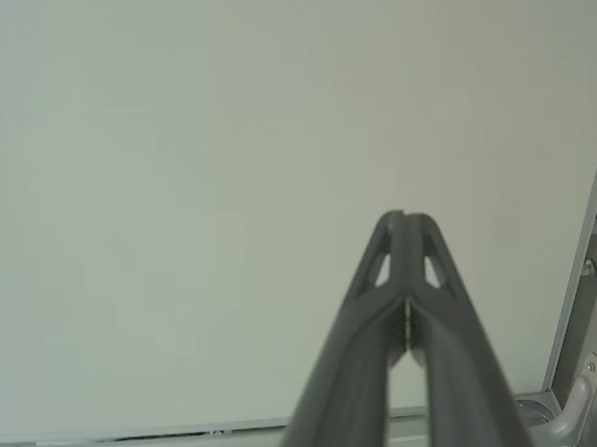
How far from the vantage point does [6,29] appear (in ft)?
2.054

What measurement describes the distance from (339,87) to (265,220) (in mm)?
238

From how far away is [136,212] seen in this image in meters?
0.753

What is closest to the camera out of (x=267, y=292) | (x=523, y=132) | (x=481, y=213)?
(x=523, y=132)

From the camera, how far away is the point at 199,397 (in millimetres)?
963

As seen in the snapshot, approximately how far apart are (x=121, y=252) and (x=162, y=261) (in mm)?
60

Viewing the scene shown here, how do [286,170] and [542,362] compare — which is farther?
[542,362]

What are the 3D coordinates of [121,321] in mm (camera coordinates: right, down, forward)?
(-288, 162, 867)

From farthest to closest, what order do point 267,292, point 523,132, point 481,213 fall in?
1. point 267,292
2. point 481,213
3. point 523,132

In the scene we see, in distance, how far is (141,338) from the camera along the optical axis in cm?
88.5

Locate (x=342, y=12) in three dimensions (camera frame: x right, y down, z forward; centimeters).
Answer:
(5.4, -27.0, 58.8)

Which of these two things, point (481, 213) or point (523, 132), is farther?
point (481, 213)

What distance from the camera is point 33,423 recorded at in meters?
1.012

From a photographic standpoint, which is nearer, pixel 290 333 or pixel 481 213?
pixel 481 213

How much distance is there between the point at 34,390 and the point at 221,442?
0.349 meters

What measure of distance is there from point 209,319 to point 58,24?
1.623 ft

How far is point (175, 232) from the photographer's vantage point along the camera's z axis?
2.521 feet

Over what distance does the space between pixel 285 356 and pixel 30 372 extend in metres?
0.445

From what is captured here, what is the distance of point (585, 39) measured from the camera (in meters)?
0.572

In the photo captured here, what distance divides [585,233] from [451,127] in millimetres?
319

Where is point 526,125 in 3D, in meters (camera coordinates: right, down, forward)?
(0.334, -0.143, 0.643)

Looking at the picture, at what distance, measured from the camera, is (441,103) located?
63.7 centimetres

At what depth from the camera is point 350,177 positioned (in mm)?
707
